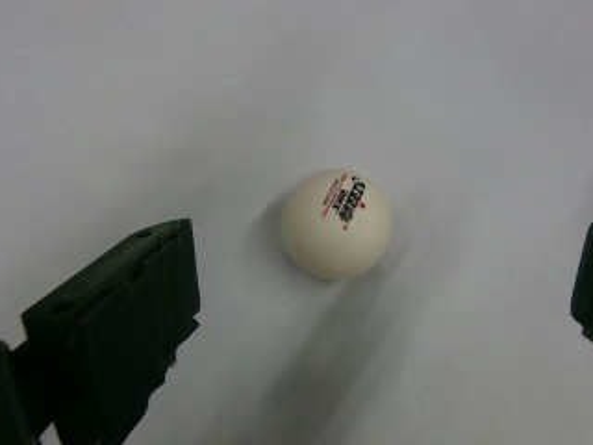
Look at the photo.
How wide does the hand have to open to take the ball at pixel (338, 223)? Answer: Approx. 1.5 inches.
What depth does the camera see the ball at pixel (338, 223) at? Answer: Approx. 5.0 inches.
